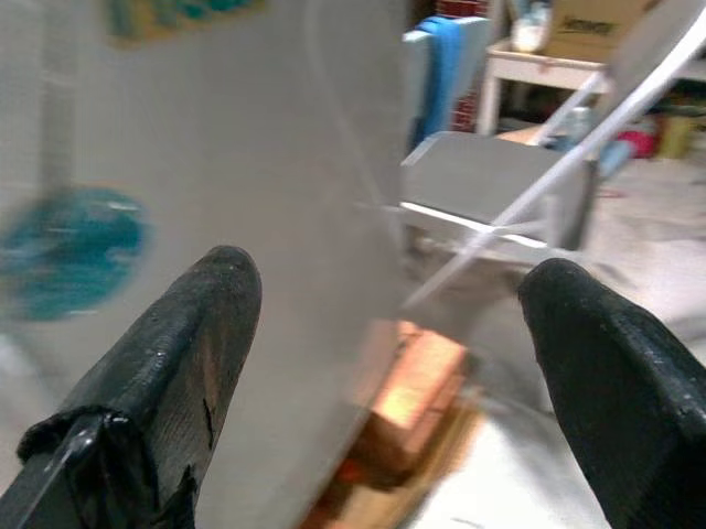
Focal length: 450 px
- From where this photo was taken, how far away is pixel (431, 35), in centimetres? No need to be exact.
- 90 cm, roughly.
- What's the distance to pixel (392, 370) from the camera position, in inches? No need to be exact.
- 30 in or so.
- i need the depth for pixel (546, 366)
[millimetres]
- About 91 mm from the camera.
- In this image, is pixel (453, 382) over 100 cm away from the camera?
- No.
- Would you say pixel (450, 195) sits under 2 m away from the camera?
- Yes.
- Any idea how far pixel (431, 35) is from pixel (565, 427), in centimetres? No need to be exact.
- That's roughly 95 cm.
